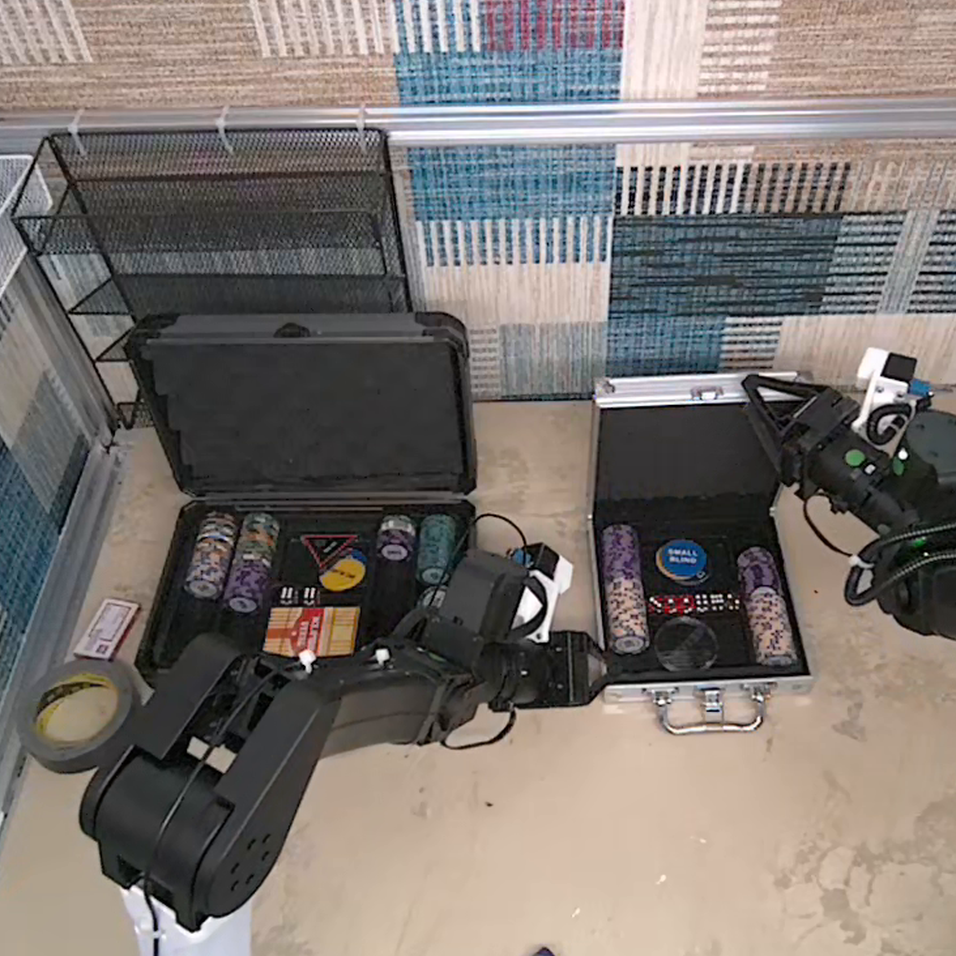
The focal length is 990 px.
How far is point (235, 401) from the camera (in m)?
0.988
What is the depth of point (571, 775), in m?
0.939
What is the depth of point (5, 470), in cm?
105.5
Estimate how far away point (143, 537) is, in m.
1.115
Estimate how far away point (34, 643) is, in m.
1.082
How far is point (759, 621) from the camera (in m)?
0.992
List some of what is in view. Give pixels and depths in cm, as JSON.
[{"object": "large black poker case", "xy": [314, 468], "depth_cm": 106.9}, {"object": "blue round dealer button", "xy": [686, 562], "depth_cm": 106.0}, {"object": "multicolour poker chip row", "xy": [231, 551], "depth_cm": 104.9}, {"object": "green poker chip row", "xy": [435, 540], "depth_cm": 105.0}, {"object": "red triangle card", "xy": [325, 547], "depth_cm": 107.5}, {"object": "black wire shelf rack", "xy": [122, 235], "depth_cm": 107.6}]
